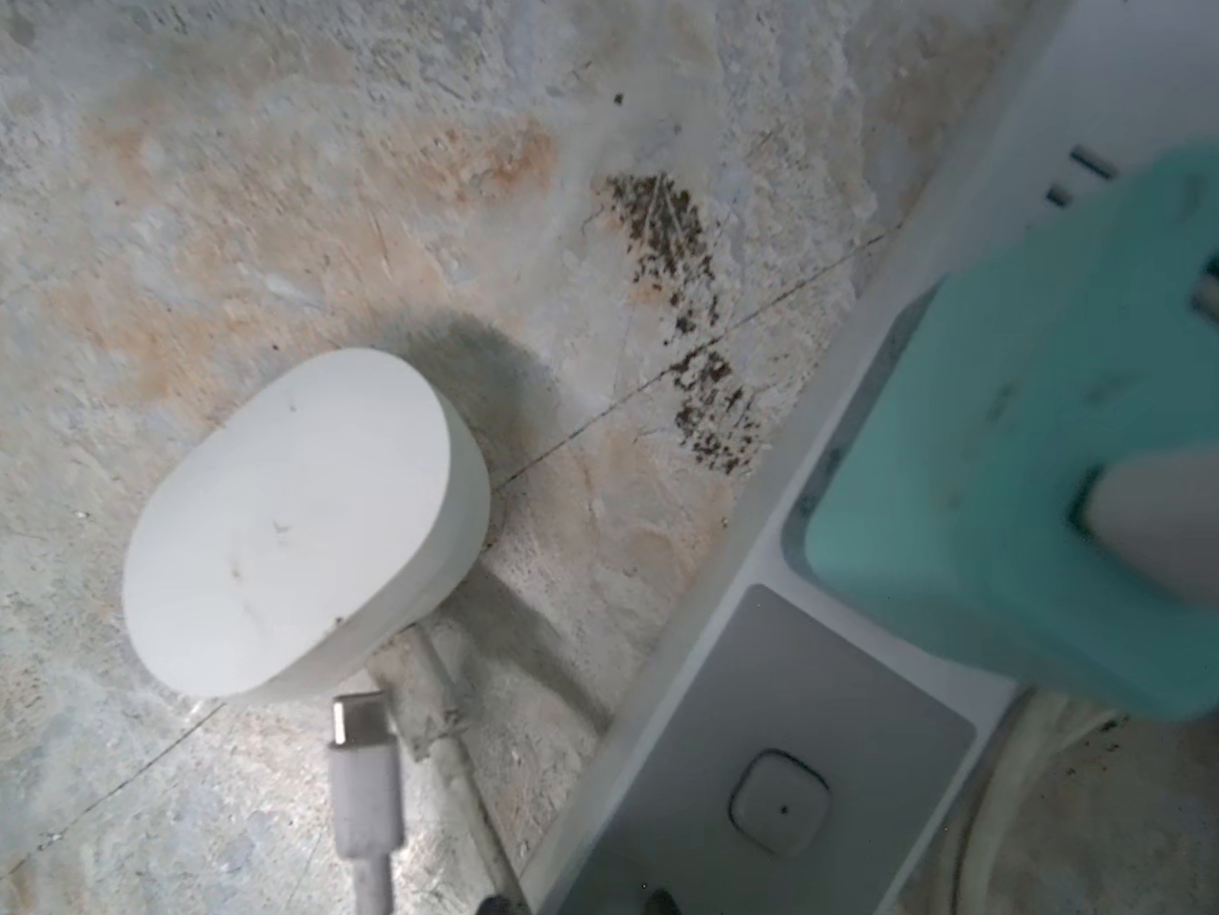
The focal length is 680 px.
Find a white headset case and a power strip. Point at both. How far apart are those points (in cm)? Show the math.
White headset case: pixel (301, 534), depth: about 9.9 cm
Power strip: pixel (757, 680), depth: about 10.0 cm
Gap across the image: about 7.0 cm
Depth gap = 10.0 - 9.9 = 0.1 cm
Total distance = sqrt(gap across the image^2 + depth gap^2) = sqrt(7.0^2 + 0.1^2) = 7.0 cm
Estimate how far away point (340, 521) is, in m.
0.099
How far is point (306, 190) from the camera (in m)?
0.131
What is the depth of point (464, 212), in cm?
13.0
